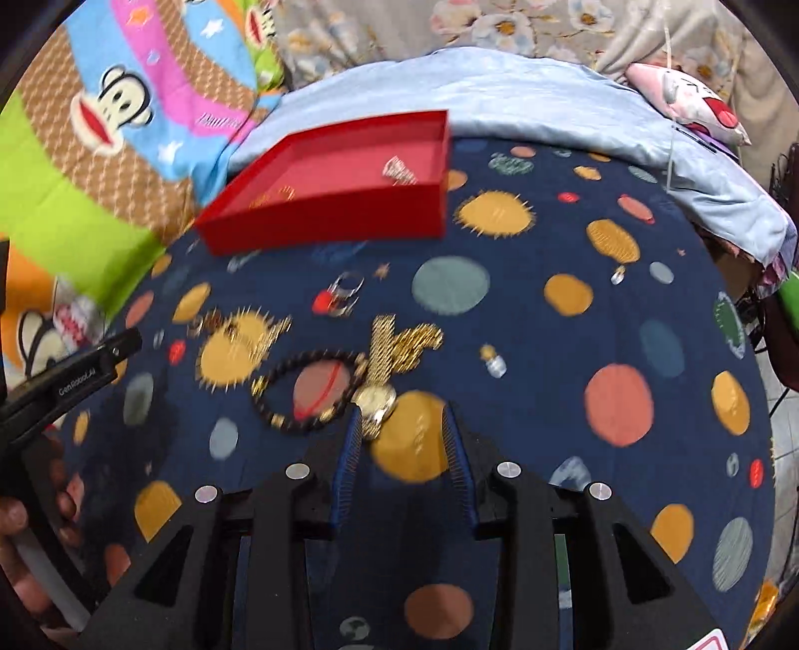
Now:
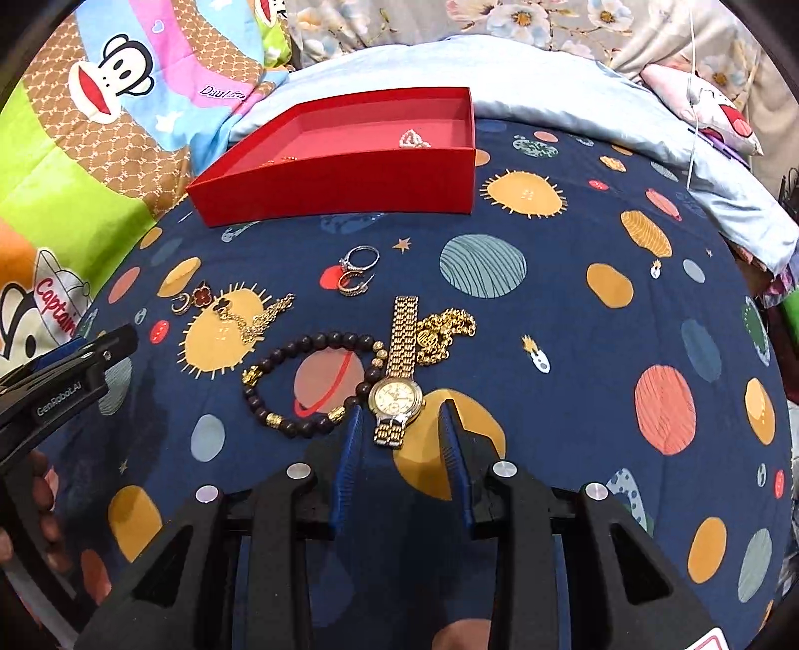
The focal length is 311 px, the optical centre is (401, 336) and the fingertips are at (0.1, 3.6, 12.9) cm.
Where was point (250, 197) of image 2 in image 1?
[251, 232]
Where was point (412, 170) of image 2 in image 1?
[389, 204]
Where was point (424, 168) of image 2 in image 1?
[400, 202]
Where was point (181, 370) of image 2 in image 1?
[198, 384]
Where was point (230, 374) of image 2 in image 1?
[241, 387]
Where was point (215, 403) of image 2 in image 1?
[229, 410]
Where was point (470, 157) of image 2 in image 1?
[438, 191]
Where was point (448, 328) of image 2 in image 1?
[419, 340]
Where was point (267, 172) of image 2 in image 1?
[265, 210]
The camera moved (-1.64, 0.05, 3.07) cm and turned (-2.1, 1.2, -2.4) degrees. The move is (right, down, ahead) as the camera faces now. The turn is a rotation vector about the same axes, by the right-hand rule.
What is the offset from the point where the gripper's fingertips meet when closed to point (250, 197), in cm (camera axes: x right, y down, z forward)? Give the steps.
Same point in image 1: (251, 232)
Lens distortion: too large to triangulate
Estimated depth ~ 20.7 cm
Right of the camera ~ -11.9 cm
Down from the camera ~ -11.0 cm
Offset = (right, down, depth) - fingertips = (-11.9, -11.0, 20.7) - (0.1, 3.6, 12.9) = (-12.0, -14.6, 7.8) cm
Would closing now pinch that exact spot? no
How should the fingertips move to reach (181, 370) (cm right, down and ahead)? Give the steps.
Same point in image 1: (198, 384)
Lens distortion: too large to triangulate
Estimated depth ~ 15.5 cm
Right of the camera ~ -13.5 cm
Down from the camera ~ 2.1 cm
Offset = (right, down, depth) - fingertips = (-13.5, 2.1, 15.5) - (0.1, 3.6, 12.9) = (-13.6, -1.5, 2.6) cm
Would closing now pinch that exact spot? no
